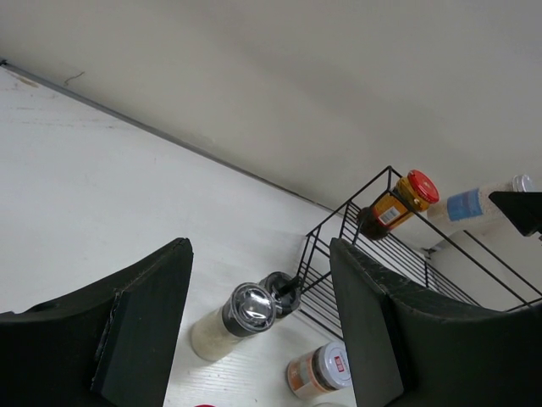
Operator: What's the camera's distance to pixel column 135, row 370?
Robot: 3.4 inches
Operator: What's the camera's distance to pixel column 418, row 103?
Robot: 25.6 inches
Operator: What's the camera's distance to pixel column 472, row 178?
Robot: 32.0 inches
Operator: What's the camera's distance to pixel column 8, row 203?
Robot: 16.9 inches
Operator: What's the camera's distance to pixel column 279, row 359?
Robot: 20.6 inches
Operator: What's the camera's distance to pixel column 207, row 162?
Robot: 27.2 inches
